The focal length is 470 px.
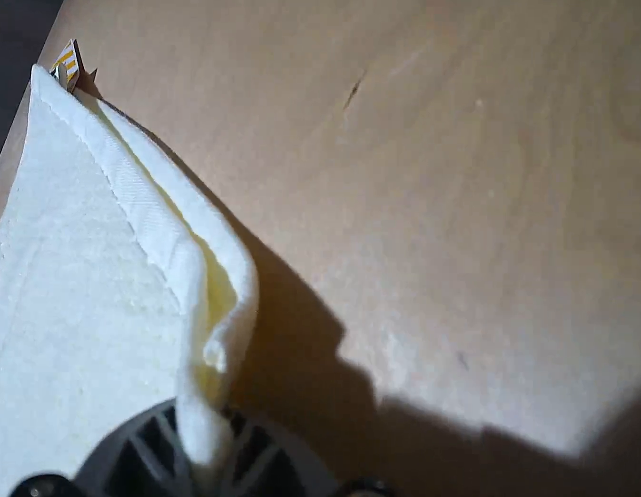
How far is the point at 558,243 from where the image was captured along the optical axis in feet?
0.286

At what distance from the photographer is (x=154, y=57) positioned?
21.3cm

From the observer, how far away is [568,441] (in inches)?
3.04

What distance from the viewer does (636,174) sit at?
81 mm

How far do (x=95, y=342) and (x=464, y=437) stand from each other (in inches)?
5.34

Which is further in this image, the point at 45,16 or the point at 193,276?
the point at 45,16

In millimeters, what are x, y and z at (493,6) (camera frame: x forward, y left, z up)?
(106, -40, 54)

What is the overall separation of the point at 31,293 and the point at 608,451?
250 mm

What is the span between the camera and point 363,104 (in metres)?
0.123

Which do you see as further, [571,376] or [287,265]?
[287,265]

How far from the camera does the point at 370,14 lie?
13.0 cm

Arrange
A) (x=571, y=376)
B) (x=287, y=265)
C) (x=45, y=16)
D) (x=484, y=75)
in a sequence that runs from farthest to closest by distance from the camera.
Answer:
(x=45, y=16) > (x=287, y=265) > (x=484, y=75) > (x=571, y=376)

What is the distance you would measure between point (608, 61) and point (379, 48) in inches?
2.19

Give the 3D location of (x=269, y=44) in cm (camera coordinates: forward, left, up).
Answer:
(15.6, 1.5, 6.9)

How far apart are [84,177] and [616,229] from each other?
0.695 ft

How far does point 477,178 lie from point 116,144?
0.511 ft

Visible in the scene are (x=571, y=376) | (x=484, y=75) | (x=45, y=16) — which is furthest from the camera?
(x=45, y=16)

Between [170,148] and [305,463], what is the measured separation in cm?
13.6

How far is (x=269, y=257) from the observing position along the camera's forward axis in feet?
0.424

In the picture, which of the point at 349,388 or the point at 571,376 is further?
the point at 349,388

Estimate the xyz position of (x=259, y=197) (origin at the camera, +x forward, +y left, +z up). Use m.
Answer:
(0.139, 0.017, 0.016)

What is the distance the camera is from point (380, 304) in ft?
0.345

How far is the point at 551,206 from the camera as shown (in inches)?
3.52
